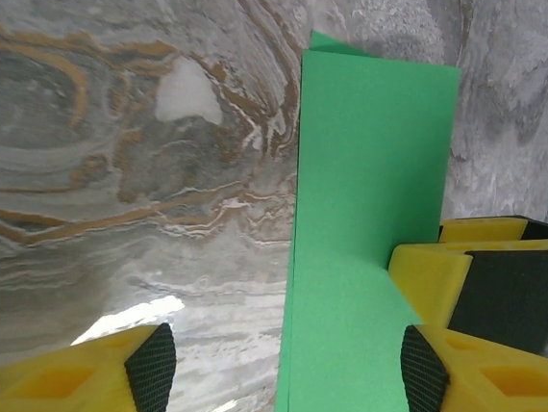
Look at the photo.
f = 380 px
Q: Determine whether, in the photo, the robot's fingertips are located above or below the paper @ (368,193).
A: below
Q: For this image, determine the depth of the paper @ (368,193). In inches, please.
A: approximately 6.5 inches
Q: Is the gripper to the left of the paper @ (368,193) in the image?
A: yes
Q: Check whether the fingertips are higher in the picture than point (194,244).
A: no
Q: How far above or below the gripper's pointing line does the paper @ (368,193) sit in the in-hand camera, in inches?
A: 0.2 inches up
